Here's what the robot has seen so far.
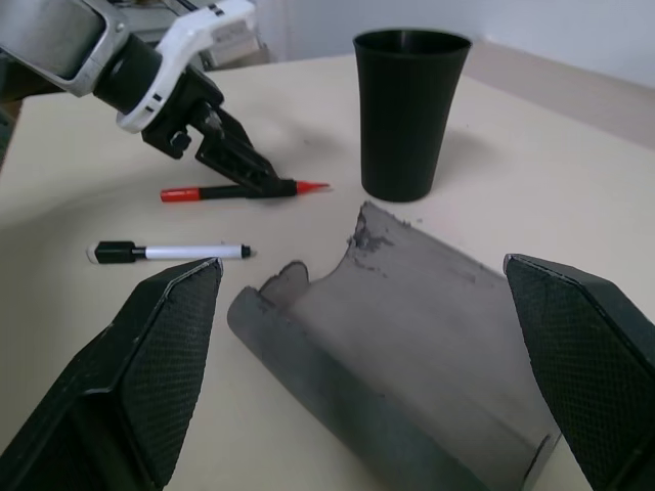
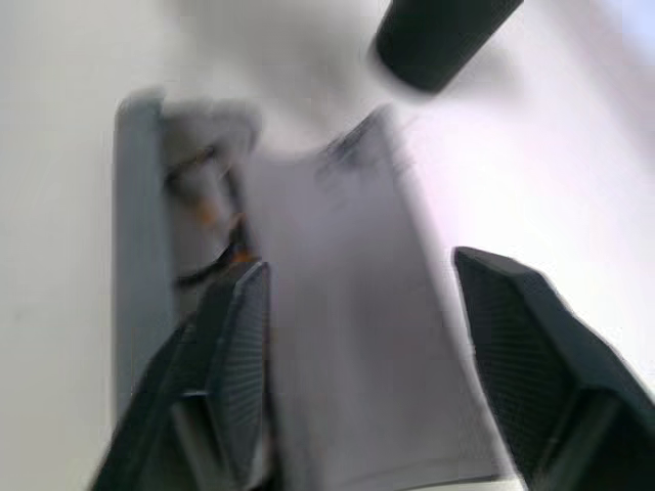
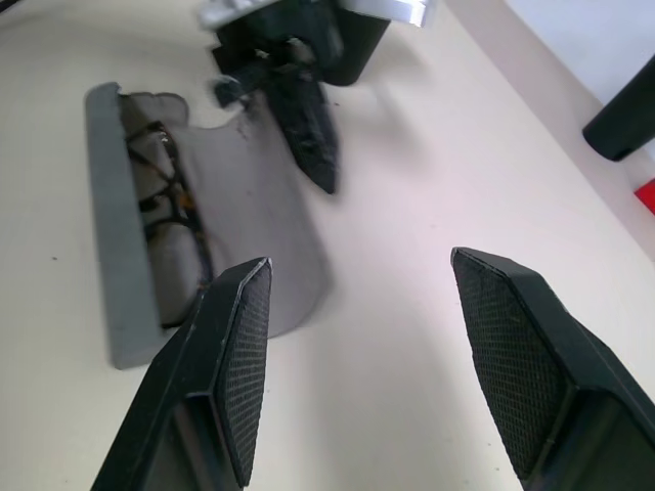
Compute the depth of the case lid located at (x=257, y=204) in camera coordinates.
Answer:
Roughly 25.3 centimetres.
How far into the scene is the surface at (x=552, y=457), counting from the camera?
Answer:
Roughly 6.3 centimetres.
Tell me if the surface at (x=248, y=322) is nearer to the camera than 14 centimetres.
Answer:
Yep.
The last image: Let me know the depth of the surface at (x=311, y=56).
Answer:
Roughly 22.2 centimetres.
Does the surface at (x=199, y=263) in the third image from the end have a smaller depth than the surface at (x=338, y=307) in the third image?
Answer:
Yep.
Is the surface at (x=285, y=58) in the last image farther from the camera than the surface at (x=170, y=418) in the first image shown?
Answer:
Yep.
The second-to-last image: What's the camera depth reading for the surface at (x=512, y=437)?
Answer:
Roughly 7.4 centimetres.
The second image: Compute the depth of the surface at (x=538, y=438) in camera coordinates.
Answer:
Roughly 6.5 centimetres.
